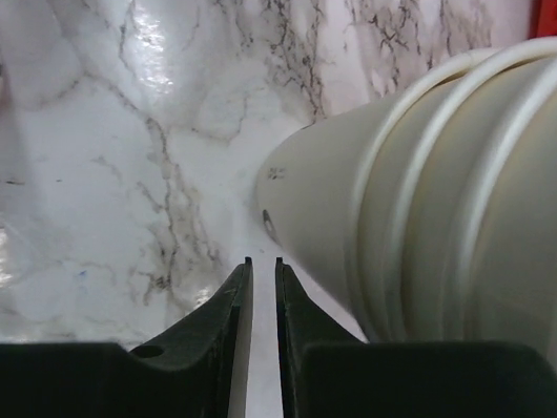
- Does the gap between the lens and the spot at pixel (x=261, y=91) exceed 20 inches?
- no
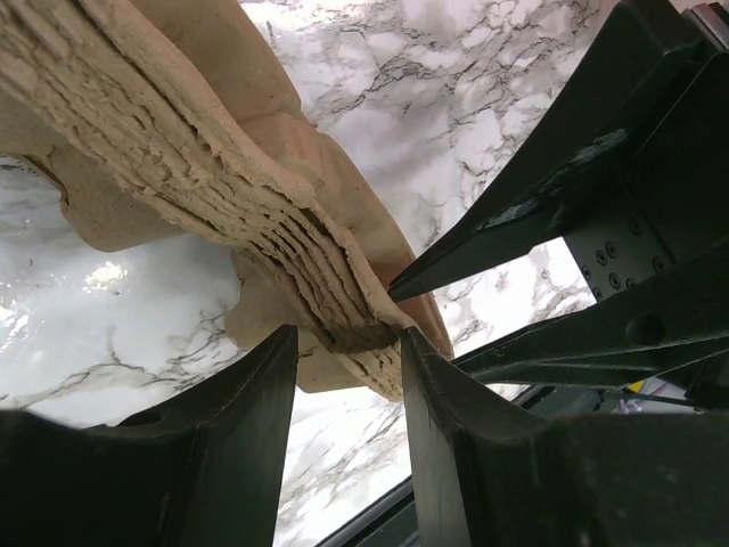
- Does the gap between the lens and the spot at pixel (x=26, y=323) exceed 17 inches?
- no
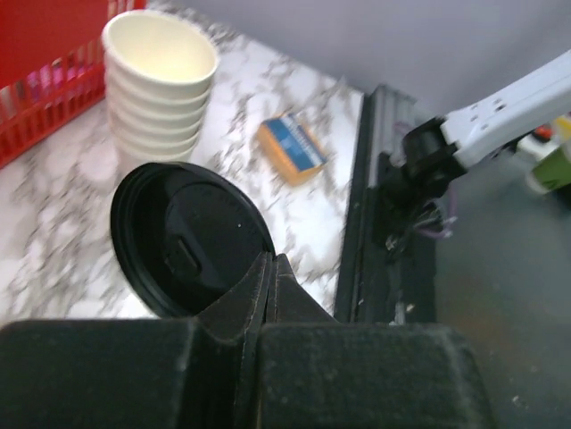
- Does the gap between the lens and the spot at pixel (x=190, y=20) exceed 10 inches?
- yes
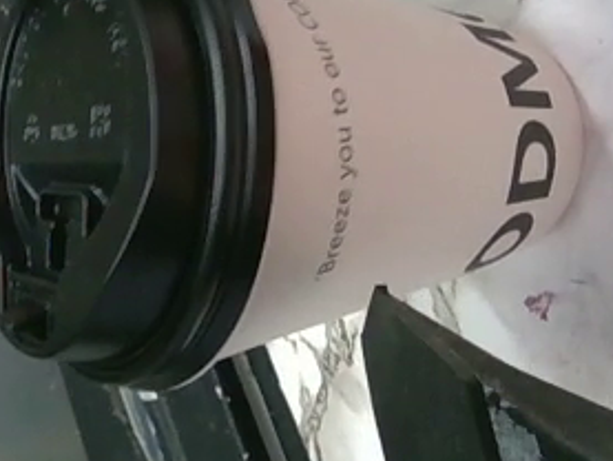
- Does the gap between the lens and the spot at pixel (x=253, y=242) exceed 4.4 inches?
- yes
